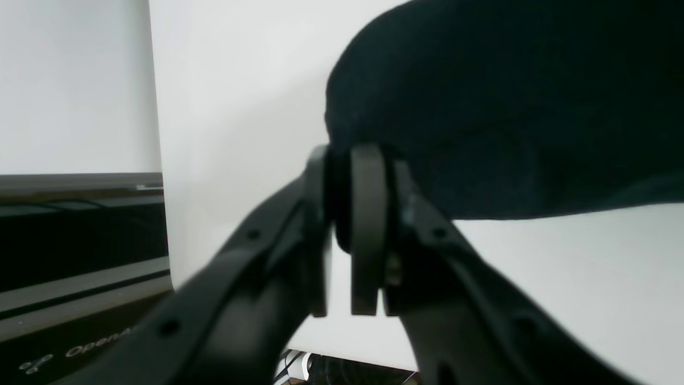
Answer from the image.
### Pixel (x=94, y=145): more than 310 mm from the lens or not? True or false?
True.

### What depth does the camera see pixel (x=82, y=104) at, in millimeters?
420 mm.

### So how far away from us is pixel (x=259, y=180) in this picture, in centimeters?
31.1 cm.

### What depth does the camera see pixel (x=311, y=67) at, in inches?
11.1 in.

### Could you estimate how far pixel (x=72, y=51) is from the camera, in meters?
0.404 m.

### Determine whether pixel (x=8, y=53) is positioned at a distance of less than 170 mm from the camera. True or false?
False.

